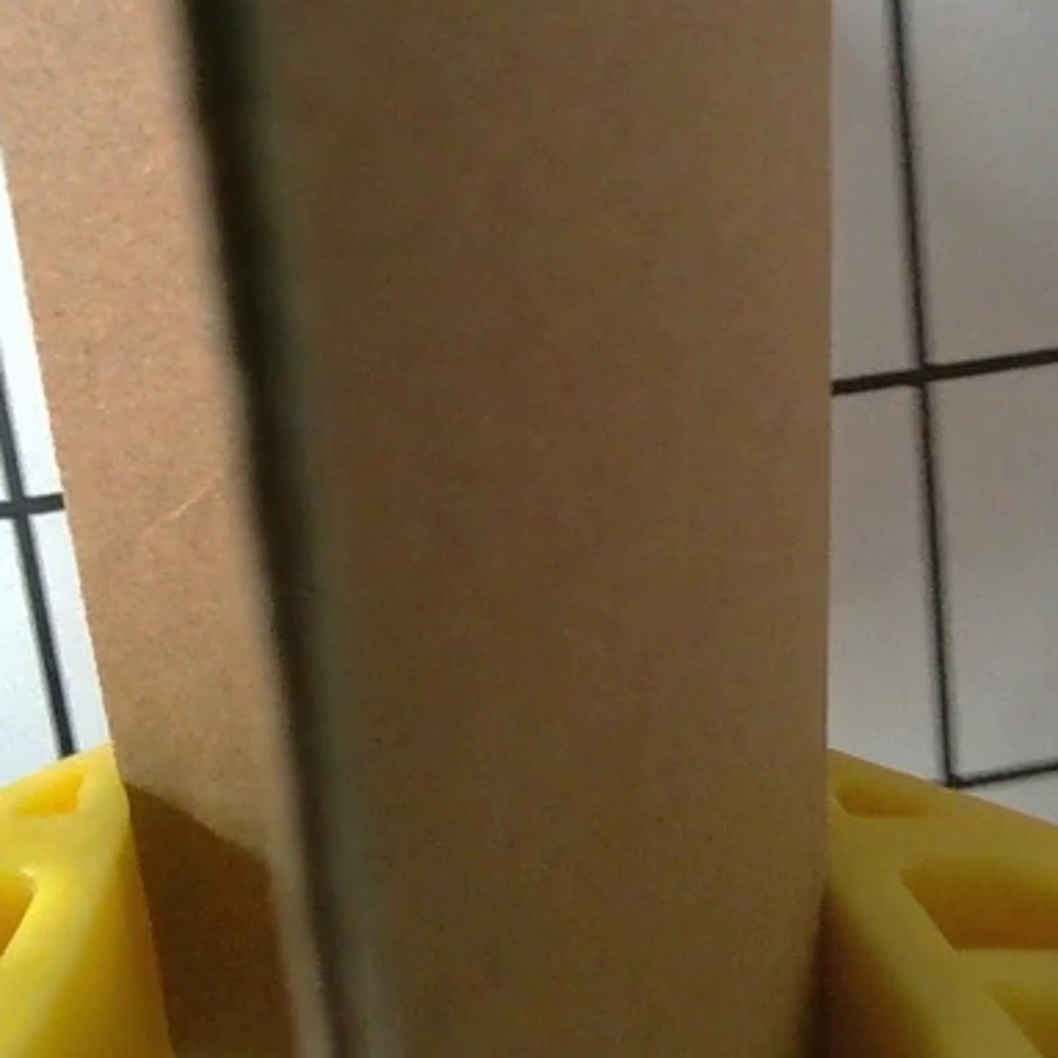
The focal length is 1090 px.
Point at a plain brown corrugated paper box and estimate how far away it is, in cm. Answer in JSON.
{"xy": [523, 15], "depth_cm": 5.5}
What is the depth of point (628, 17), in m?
0.058
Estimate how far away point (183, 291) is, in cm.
5.9
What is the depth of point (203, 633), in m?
0.065
